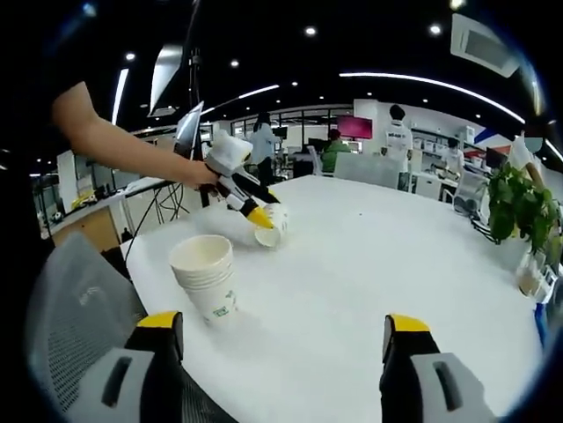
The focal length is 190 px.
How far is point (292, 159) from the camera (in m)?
4.613
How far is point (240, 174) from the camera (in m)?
0.390
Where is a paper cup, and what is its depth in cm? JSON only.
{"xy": [270, 238], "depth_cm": 38.1}
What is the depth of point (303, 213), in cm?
59.8
